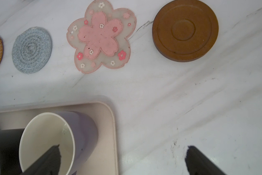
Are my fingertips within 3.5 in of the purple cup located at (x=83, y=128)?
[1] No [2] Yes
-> 1
